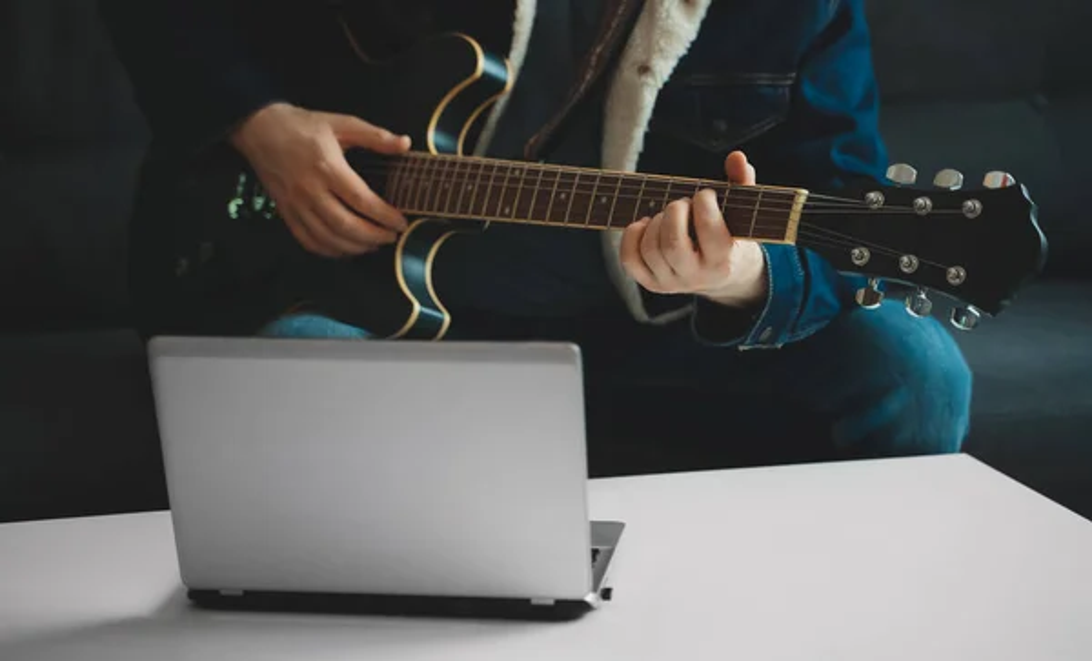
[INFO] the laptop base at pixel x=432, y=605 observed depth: 4.6ft
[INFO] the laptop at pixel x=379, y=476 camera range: 4.5ft
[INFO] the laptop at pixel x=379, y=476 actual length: 1.1ft
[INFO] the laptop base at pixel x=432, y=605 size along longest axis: 1.0ft
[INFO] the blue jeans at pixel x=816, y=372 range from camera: 6.5ft
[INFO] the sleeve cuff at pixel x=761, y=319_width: 0.4ft
